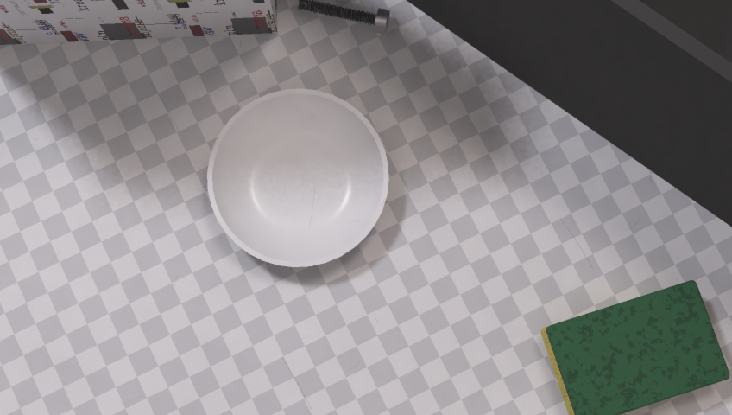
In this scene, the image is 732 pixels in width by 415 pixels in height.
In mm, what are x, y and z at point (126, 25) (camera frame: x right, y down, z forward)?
(-142, -108, 640)

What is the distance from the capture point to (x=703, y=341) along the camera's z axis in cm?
61.1

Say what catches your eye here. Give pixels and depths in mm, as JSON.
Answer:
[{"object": "bowl", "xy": [298, 177], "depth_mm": 647}, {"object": "sponge", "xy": [635, 352], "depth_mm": 610}]

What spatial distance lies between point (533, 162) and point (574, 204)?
3.5 centimetres

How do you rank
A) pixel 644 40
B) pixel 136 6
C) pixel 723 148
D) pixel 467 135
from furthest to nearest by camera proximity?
pixel 467 135 → pixel 136 6 → pixel 723 148 → pixel 644 40

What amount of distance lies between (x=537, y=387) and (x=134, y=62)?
0.313 metres

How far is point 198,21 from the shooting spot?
0.639 m

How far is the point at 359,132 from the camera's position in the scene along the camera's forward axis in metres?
0.641

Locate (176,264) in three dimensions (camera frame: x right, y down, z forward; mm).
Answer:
(-113, 34, 643)

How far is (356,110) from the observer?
635mm

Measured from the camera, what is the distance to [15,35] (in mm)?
649

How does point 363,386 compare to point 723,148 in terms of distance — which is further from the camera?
point 363,386

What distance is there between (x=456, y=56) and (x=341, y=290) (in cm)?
16.1

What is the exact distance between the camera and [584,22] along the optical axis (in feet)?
1.741

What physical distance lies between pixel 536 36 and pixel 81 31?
0.888ft

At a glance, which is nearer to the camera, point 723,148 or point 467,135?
point 723,148

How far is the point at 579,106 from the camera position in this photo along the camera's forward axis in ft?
2.089

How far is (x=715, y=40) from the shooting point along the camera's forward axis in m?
0.664
